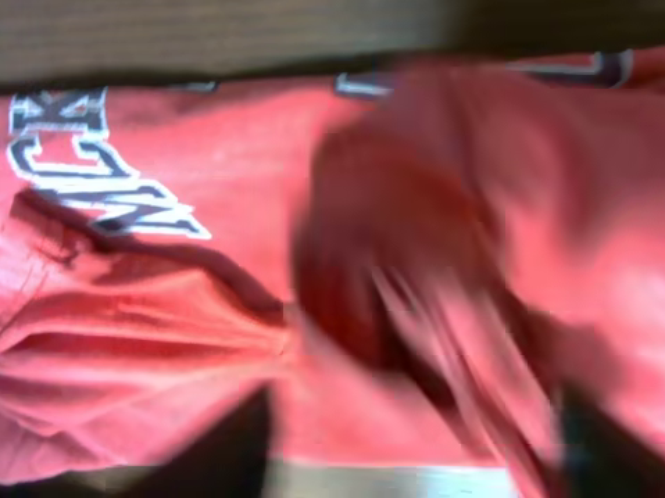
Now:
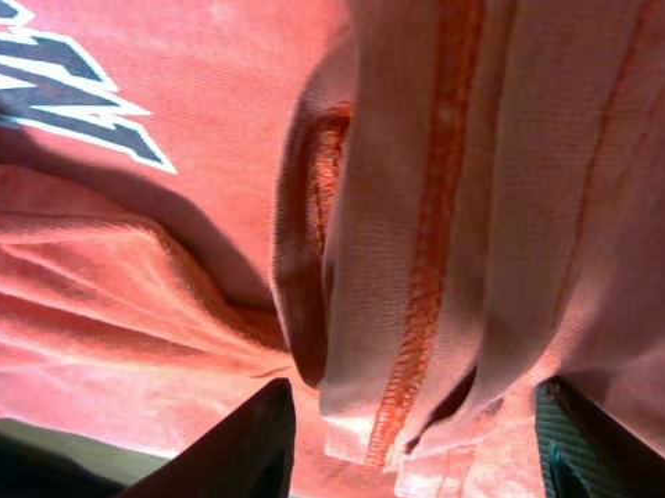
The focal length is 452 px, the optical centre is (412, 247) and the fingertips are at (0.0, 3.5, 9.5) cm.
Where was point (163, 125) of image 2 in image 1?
[203, 214]
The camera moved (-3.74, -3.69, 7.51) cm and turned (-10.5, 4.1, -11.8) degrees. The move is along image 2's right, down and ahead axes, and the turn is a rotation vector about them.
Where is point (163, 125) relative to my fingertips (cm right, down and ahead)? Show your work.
Same point in image 1: (203, 214)
Lens distortion: small
Without the rotation = (203, 214) rotated by (10.5, -4.1, 11.8) degrees = (174, 77)
Shift in y = 77 - 125 = -48 px
Pixels from centre = 77 - 247 = -170 px
Depth = (focal length × move down - pixels from centre × move ahead) / shift = (452 × (-3.69) - (-170) × 7.51) / (-48) = (-1667.88 - (-1276.7)) / (-48) = -391.18 / (-48) = 8.1 cm
Right of the camera = (x - centre x) × depth / focal length = (163 - 412) × 8.1 / 452 = -4.5 cm
Down from the camera = (y - centre y) × depth / focal length = (125 - 247) × 8.1 / 452 = -2.2 cm
From the fingertips = (right, down, depth) - fingertips = (-4.5, -2.2, 8.1) - (0.0, 3.5, 9.5) = (-4.5, -5.7, -1.4) cm
Would the fingertips close on that exact spot? no
